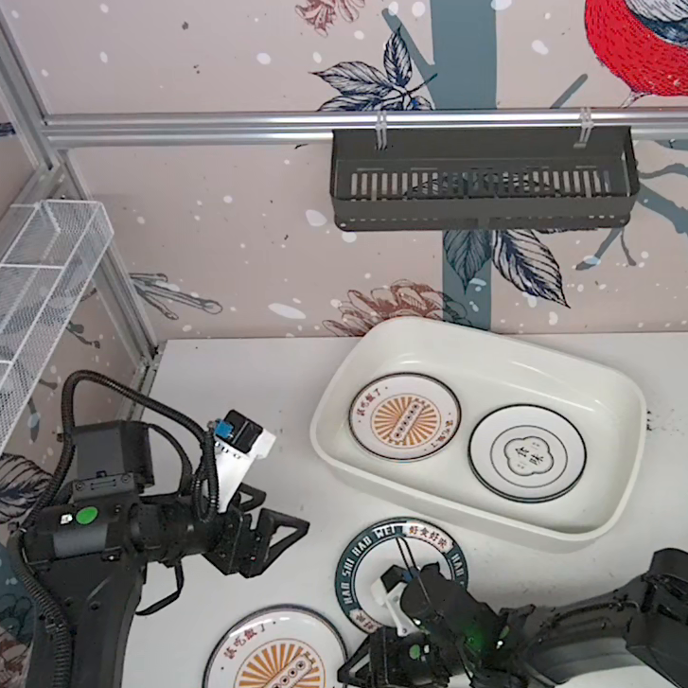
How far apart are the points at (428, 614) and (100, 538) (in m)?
0.33
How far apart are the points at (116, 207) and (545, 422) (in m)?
0.75
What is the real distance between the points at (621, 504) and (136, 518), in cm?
61.4
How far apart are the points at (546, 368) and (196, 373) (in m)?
0.62
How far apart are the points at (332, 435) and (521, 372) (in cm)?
33.0
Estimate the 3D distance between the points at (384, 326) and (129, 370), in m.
0.50
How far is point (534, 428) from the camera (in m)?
1.10
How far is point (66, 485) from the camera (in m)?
0.58
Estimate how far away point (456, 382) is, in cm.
115.0
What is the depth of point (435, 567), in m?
0.75
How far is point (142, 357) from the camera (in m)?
1.27
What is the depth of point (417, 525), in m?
0.99
